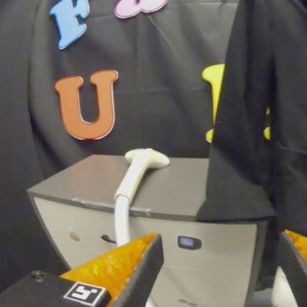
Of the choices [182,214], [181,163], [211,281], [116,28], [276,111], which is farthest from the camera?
[116,28]

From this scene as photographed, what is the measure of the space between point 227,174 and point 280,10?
33.9cm

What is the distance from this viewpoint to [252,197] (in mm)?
324

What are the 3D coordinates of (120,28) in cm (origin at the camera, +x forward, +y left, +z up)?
(71.4, 15.9, 50.9)

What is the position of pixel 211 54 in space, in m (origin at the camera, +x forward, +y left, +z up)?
(0.674, -0.171, 0.377)

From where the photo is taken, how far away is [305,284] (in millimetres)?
73

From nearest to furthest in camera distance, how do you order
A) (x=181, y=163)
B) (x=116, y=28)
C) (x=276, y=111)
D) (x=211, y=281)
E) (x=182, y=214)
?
(x=276, y=111) < (x=182, y=214) < (x=211, y=281) < (x=181, y=163) < (x=116, y=28)

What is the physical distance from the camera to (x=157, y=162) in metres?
0.552

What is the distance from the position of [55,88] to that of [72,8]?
0.394 metres

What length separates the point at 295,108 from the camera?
280 millimetres

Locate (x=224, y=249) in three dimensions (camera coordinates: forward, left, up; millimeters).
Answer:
(371, -118, -205)

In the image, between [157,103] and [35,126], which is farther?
[35,126]

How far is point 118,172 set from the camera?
0.562 metres

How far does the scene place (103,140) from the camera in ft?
2.811

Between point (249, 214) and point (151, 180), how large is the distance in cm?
24.2

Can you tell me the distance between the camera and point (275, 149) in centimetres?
33.2

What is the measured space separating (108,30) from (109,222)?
0.732 metres

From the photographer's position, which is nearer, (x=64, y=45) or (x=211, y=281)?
(x=211, y=281)

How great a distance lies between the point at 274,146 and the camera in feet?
1.094

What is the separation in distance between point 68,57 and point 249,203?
86.4cm

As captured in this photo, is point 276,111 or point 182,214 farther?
point 182,214

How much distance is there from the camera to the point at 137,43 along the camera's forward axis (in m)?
0.718

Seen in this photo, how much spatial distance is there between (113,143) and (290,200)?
0.670 m
